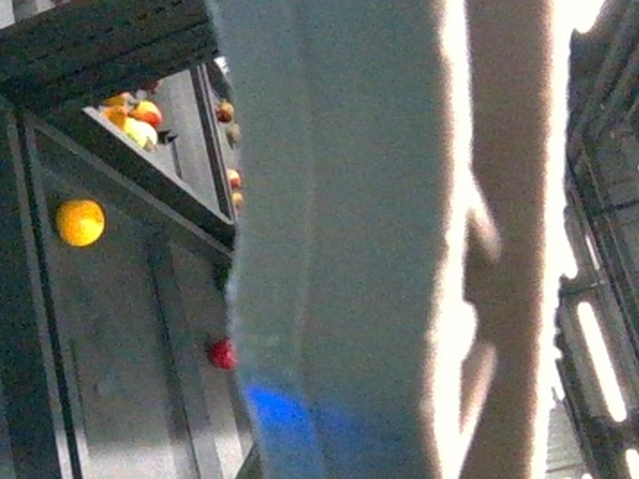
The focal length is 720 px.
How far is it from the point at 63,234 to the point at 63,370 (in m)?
0.340

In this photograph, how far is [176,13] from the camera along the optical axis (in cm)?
100.4

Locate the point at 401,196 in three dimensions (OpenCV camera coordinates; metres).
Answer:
(0.008, -0.004, 0.072)

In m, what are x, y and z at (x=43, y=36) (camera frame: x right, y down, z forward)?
(-0.382, -0.281, 0.977)

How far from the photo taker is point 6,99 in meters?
1.044

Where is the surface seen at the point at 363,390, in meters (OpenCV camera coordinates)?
(0.005, 0.016, 0.077)

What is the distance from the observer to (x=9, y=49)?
980mm

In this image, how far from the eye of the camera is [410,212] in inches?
2.86

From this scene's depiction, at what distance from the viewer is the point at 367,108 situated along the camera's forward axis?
0.234ft

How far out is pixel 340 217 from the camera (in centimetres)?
7.4

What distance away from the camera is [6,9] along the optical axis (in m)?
1.125

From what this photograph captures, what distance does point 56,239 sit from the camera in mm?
1185

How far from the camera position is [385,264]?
7.4 centimetres
